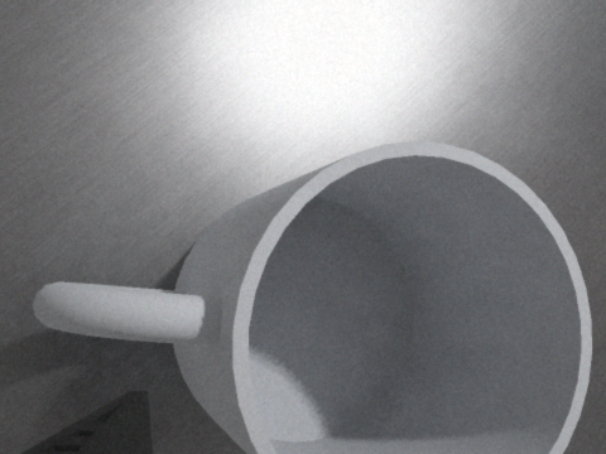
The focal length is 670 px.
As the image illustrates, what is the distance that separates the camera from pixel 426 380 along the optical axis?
0.206 metres

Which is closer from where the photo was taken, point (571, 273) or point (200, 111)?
point (571, 273)

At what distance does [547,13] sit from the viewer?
256 millimetres

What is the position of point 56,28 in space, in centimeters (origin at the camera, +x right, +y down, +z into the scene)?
(-7.3, -5.8, 19.7)

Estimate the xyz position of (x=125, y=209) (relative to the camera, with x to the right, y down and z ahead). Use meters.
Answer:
(-0.053, -0.005, 0.200)

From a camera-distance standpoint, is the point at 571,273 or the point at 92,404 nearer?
the point at 571,273

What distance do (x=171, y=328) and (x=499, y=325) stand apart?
93 mm

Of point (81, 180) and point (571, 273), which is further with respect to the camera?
point (81, 180)

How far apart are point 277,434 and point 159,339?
8.8 centimetres

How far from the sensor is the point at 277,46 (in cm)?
21.9

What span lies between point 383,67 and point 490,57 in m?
0.044

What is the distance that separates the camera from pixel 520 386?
0.545 feet

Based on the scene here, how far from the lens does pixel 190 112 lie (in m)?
0.209

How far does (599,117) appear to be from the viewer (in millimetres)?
261

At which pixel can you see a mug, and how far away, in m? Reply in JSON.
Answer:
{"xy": [371, 312], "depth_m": 0.220}

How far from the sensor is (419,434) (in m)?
0.187

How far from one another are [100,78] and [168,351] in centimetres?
8.4

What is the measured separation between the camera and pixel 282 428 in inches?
8.16
